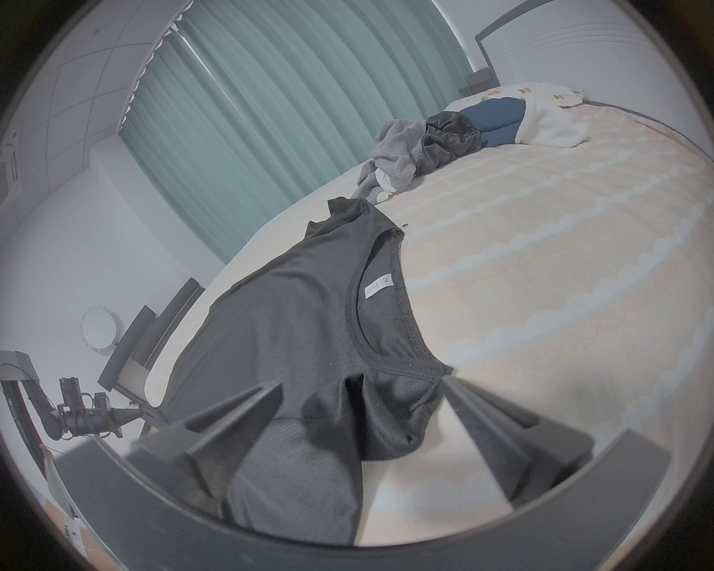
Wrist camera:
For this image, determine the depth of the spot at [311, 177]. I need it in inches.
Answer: about 59.9 in
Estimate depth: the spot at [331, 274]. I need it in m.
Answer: about 0.258 m
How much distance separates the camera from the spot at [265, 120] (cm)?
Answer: about 121.1 cm
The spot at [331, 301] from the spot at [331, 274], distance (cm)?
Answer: about 5.3 cm
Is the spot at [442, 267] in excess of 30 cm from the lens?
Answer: no
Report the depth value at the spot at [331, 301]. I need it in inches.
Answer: about 8.5 in
